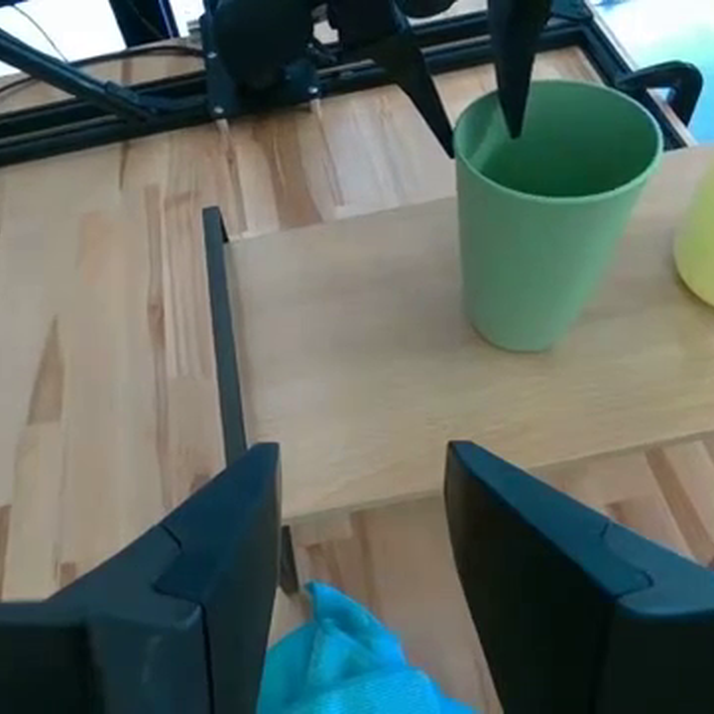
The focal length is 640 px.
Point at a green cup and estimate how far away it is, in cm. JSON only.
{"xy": [532, 227], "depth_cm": 28.2}
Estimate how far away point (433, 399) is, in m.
0.36
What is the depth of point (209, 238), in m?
0.42
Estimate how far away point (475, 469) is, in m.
0.09
